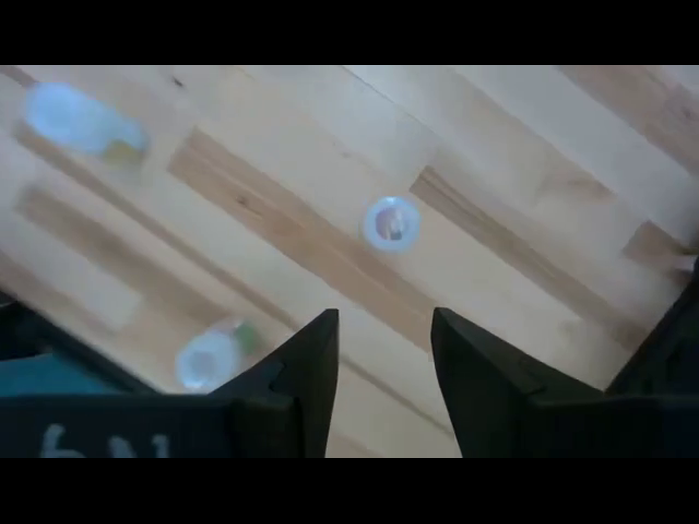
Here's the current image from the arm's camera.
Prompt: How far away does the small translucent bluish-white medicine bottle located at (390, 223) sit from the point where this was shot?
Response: 0.265 metres

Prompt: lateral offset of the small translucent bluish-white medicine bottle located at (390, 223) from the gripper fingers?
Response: right: 0.017 metres

